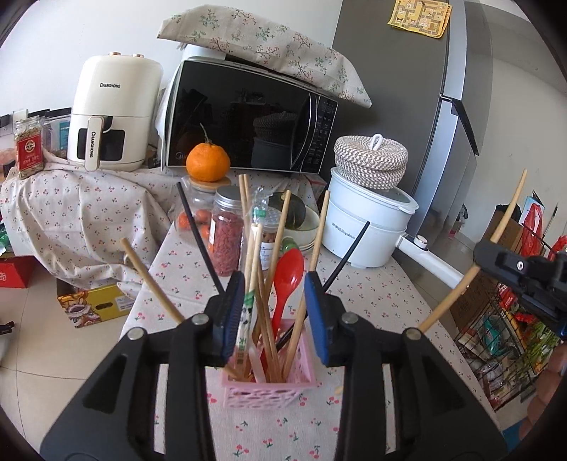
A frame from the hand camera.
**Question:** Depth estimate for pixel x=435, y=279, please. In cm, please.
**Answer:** 106.6

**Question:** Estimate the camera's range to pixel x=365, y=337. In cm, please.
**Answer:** 6.7

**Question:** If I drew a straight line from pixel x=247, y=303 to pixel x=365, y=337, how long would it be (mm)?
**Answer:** 111

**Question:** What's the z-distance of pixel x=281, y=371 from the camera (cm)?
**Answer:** 17.6

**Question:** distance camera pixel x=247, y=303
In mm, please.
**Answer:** 162

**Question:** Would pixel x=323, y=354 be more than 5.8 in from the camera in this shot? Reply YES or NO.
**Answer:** NO

